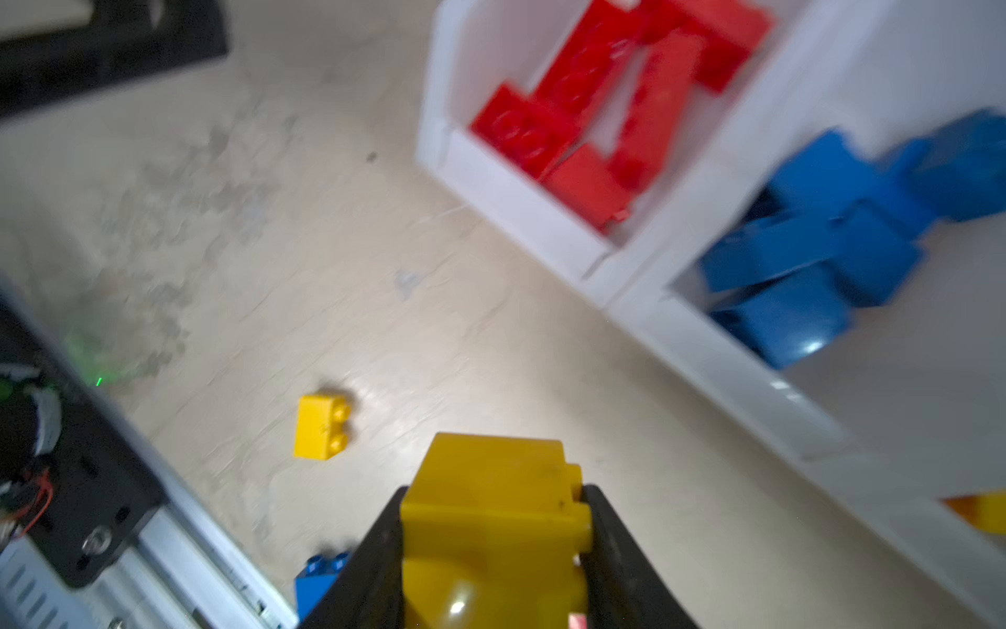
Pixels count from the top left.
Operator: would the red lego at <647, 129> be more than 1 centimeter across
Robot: yes
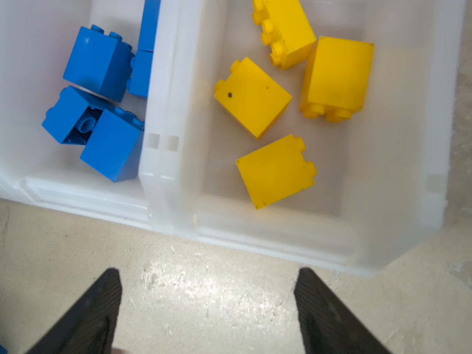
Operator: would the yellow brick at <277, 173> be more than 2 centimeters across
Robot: yes
